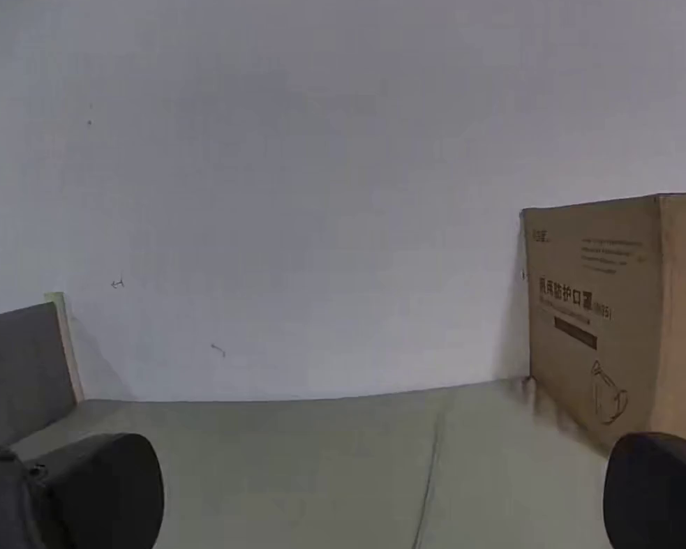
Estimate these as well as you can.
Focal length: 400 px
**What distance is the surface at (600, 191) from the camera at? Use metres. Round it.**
about 1.02 m

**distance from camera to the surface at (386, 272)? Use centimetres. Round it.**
about 110 cm

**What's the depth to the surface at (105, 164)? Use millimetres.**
about 1128 mm

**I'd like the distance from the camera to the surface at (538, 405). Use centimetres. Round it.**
about 89 cm

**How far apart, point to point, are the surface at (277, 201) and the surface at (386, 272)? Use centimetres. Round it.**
about 37 cm

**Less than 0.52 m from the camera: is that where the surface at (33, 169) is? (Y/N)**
N

